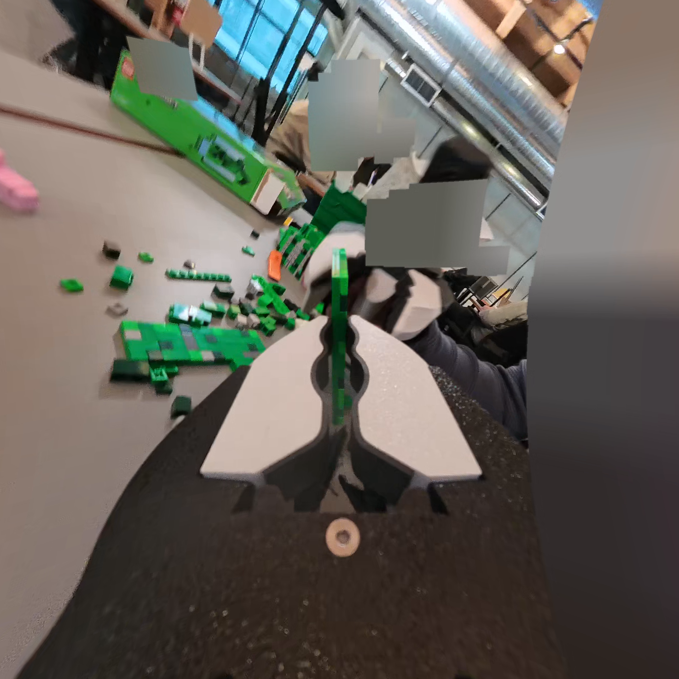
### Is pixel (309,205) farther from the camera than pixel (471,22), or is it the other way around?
pixel (471,22)

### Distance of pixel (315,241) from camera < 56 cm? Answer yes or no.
yes

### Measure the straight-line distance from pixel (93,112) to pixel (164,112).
11.3 cm

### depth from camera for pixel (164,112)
47.3 cm

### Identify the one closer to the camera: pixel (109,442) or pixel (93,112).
pixel (109,442)

